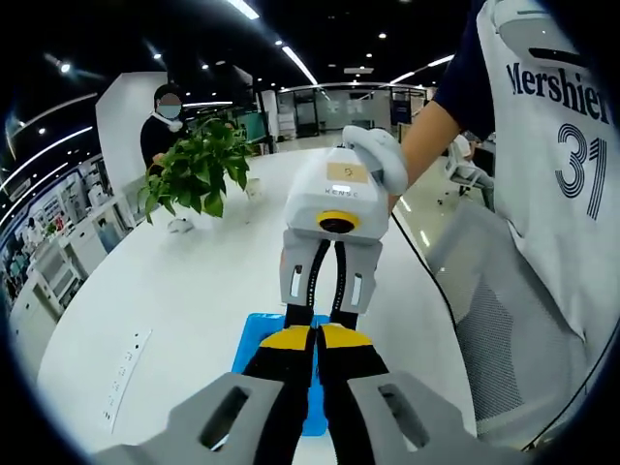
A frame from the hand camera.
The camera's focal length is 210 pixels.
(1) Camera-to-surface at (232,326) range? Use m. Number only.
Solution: 0.316
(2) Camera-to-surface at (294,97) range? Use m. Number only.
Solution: 5.259
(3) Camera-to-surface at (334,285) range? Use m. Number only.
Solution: 0.382
